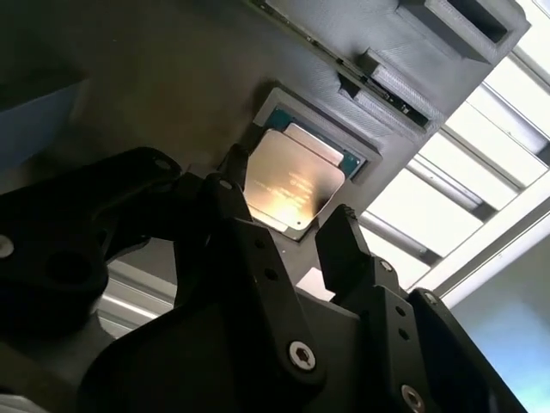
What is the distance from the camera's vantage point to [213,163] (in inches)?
6.49

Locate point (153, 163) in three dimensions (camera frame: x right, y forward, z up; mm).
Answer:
(-38, 106, 13)

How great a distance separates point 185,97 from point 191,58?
0.054ft

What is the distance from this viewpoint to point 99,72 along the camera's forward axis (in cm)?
14.3

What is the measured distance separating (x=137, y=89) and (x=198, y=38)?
1.38 inches

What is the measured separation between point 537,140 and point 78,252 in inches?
7.89

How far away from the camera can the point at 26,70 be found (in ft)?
0.470

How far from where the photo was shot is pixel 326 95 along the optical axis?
0.485 feet

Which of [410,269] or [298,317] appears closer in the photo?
[298,317]

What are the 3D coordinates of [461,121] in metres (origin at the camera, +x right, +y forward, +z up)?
(0.090, 0.161, 0.040)

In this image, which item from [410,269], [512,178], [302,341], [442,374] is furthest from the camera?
[410,269]

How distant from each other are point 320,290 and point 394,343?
0.142m

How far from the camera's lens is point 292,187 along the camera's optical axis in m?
0.155

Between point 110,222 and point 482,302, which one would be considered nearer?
point 110,222

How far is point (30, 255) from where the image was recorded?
60 millimetres

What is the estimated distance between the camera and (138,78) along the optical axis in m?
0.145

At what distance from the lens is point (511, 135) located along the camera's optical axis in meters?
0.165

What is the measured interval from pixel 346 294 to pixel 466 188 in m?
0.110

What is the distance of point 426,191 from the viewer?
0.181 metres

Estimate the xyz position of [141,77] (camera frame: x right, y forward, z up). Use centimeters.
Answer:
(-5.7, 14.4, 5.5)

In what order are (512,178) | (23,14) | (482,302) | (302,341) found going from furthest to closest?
(482,302)
(512,178)
(23,14)
(302,341)

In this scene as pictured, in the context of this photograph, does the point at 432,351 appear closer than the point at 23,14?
Yes
